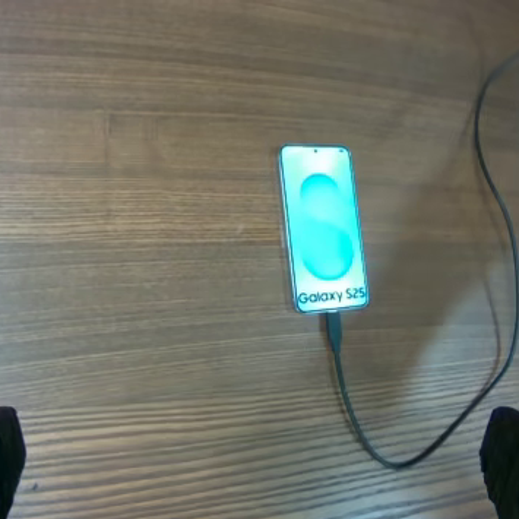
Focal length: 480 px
the phone len:
0.146 m
depth of the phone:
0.419 m
